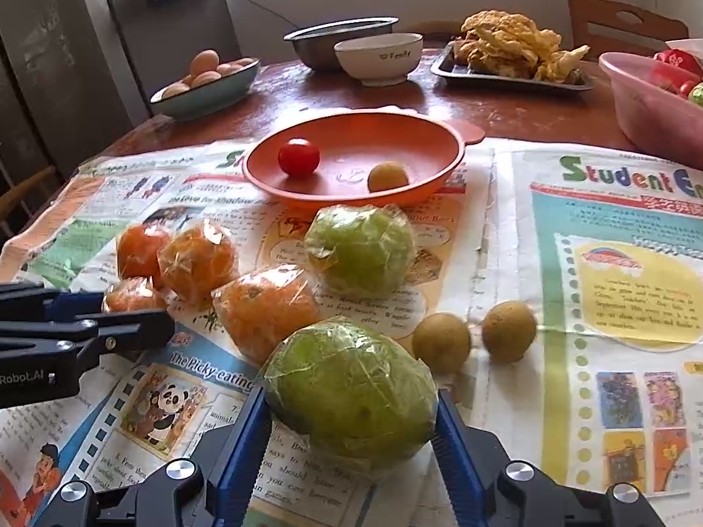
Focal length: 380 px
**Question:** Does `assert z(the cherry tomato seen at (297, 158)) >= z(the green fruit seen at (341, 383))` pass, with z the distance along the camera's optical axis?
A: no
B: yes
**Answer:** B

**Question:** If a lamp at the camera lit two equally pale objects, which would get more light, the green fruit seen at (341, 383) or the cherry tomato seen at (297, 158)?
A: the cherry tomato
B: the green fruit
**Answer:** B

